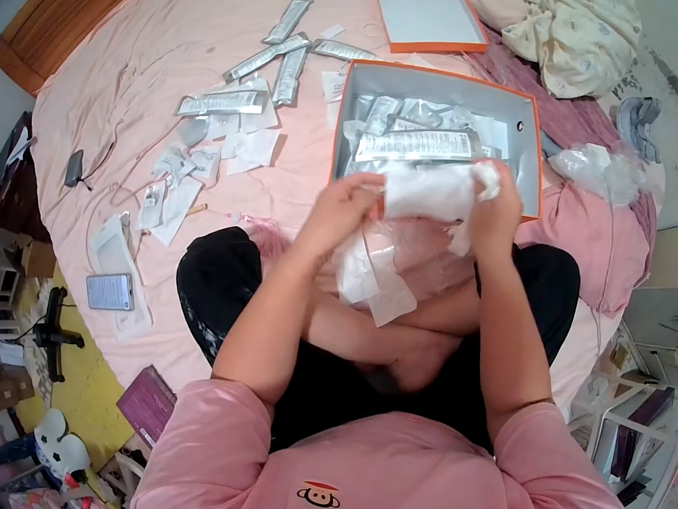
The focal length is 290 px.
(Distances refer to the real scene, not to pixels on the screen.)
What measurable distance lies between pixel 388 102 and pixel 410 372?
1.464 feet

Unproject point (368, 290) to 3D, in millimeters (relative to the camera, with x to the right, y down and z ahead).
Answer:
(45, 57, 459)

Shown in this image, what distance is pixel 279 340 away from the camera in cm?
29.4

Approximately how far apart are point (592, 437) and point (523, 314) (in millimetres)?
480

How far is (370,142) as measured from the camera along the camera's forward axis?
42.4cm

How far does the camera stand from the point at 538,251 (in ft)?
1.199

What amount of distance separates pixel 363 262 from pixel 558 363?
43.4 centimetres

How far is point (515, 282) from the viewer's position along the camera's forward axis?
0.273 meters

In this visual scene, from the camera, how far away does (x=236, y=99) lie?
0.490 m

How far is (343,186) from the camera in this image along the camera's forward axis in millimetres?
308

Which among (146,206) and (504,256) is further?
(146,206)

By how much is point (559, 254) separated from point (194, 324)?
540 mm

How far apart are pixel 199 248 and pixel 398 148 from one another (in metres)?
0.322

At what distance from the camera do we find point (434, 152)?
417 millimetres

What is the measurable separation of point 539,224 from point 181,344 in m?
0.685

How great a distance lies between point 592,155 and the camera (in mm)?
377

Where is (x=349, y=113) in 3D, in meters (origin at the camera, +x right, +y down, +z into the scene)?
(0.016, -0.258, 0.498)

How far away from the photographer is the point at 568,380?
416 millimetres

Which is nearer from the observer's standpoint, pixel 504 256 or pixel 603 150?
pixel 504 256

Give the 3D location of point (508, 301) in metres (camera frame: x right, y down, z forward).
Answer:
(0.175, 0.051, 0.267)
